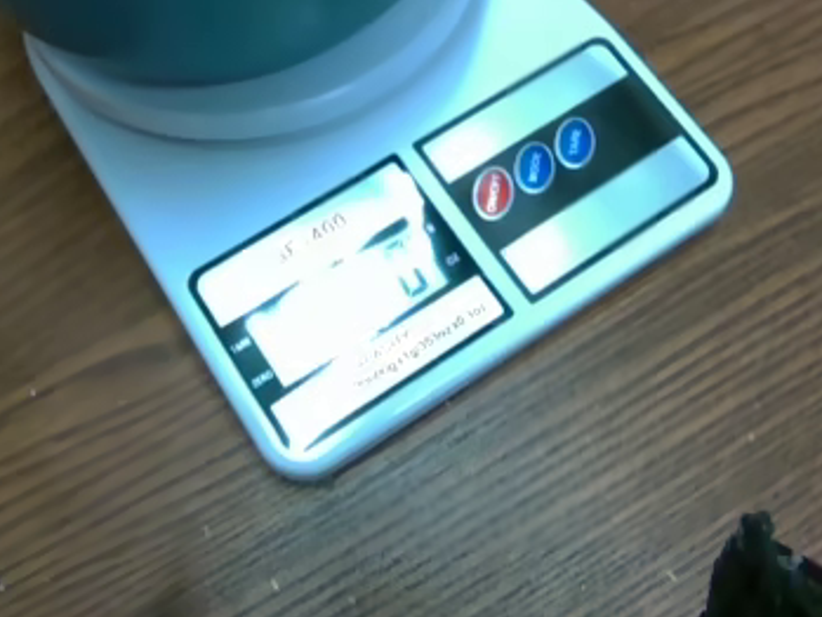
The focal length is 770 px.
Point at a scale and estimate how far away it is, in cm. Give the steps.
Location: (389, 203)
Edge pixels: (153, 271), (590, 7)
Size in the image = √((590 − 153)² + (271 − 7)²) = 511 px
True size ≈ 15.1 cm
Distance = focal length × true size / size in the image = 770 × 15.1 / 511 = 22.8 cm
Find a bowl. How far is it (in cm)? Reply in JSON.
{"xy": [210, 10], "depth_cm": 15.9}
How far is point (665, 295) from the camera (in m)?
0.217
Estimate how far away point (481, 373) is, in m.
0.200
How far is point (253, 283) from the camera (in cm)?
20.4
